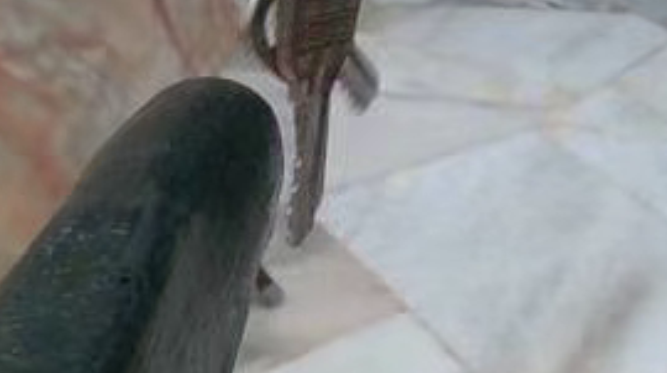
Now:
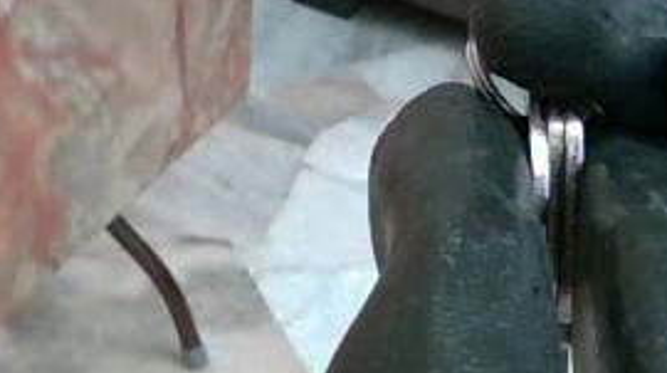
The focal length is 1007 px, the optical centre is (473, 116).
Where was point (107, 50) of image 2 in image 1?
[89, 29]
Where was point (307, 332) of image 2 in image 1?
[370, 244]
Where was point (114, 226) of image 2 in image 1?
hidden
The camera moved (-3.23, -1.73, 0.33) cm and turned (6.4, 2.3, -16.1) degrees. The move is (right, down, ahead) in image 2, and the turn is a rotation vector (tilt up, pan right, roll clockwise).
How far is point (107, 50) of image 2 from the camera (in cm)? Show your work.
In image 1: (89, 29)
Lens distortion: small
Corrected for the turn = (89, 29) rotated by (-6.4, -2.3, 16.1) degrees = (70, 30)
Shift in x = 70 - 107 = -37 px
Pixels from centre = 70 - 473 = -403 px
Depth = (focal length * move right - pixels from centre * move ahead) / shift = (1007 * (-3.23) - (-403) * 0.33) / (-37) = (-3252.61 - (-132.99)) / (-37) = -3119.62 / (-37) = 84.3 cm
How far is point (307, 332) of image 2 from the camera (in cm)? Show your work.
In image 1: (370, 244)
Lens distortion: small
Corrected for the turn = (370, 244) rotated by (-6.4, -2.3, 16.1) degrees = (279, 319)
Shift in x = 279 - 307 = -28 px
Pixels from centre = 279 - 473 = -194 px
Depth = (focal length * move right - pixels from centre * move ahead) / shift = (1007 * (-3.23) - (-194) * 0.33) / (-28) = (-3252.61 - (-64.02)) / (-28) = -3188.59 / (-28) = 113.9 cm
